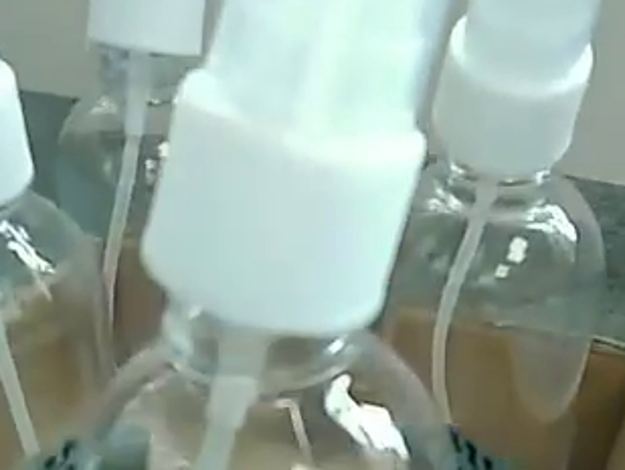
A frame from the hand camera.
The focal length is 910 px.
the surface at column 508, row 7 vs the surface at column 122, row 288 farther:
the surface at column 122, row 288
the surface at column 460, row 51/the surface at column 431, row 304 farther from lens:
the surface at column 431, row 304
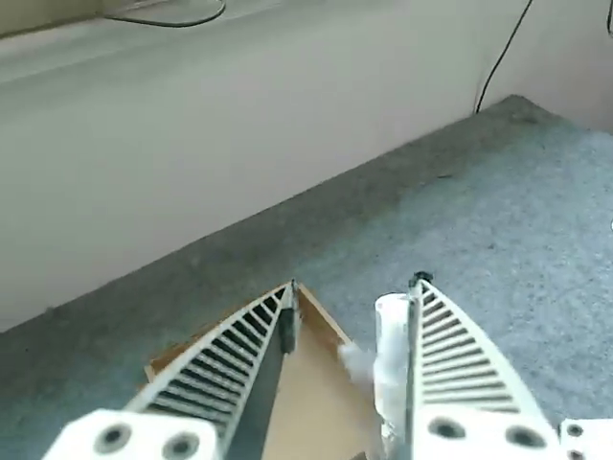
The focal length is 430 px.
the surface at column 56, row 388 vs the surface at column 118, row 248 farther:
the surface at column 118, row 248
